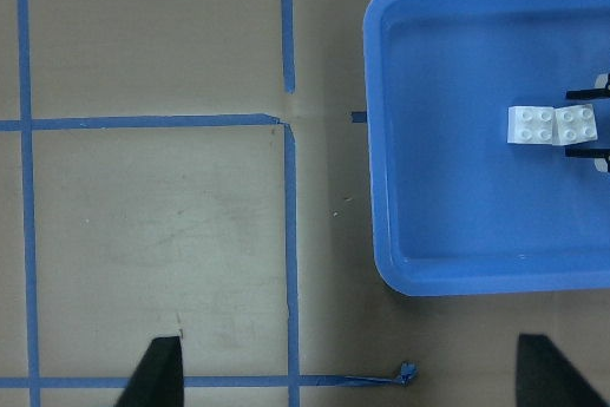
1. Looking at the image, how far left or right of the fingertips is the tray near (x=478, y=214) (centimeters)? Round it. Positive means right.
14
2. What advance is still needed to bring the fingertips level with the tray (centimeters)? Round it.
33
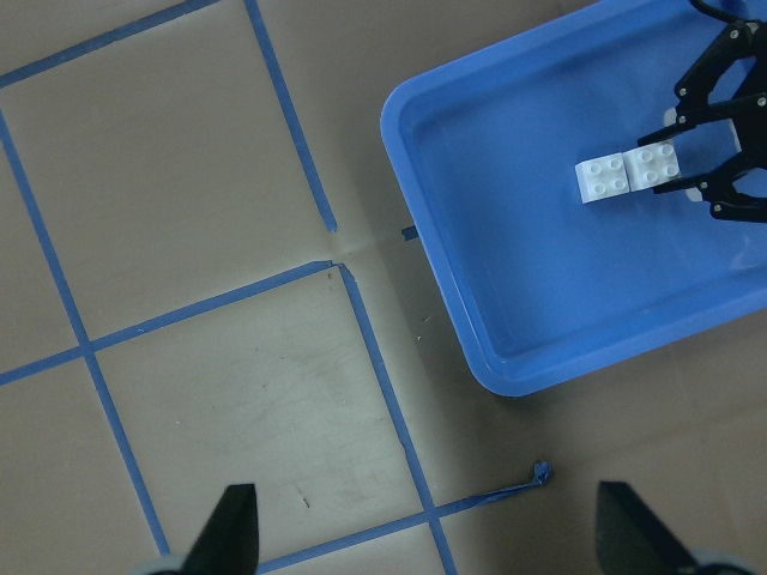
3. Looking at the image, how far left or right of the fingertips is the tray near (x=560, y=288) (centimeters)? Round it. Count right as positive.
13
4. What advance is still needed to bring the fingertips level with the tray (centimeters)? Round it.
31
